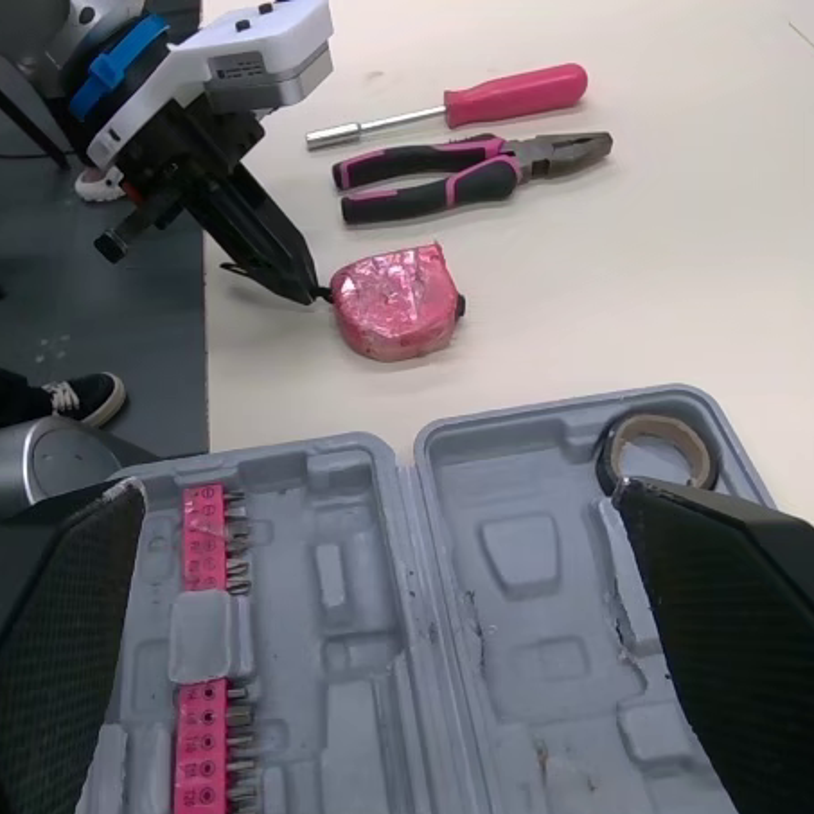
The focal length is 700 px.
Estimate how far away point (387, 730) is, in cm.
21.8
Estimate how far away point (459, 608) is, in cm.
24.4
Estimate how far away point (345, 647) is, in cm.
24.3
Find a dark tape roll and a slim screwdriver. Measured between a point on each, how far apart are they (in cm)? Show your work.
Dark tape roll: at (635, 426), depth ~ 27.4 cm
Slim screwdriver: at (550, 88), depth ~ 41.1 cm
Difference across the image ~ 20.5 cm
Depth difference = 41.1 - 27.4 = 13.7 cm
Straight-line distance = sqrt(difference across the image**2 + depth difference**2) = sqrt(20.5**2 + 13.7**2) = 24.7 cm
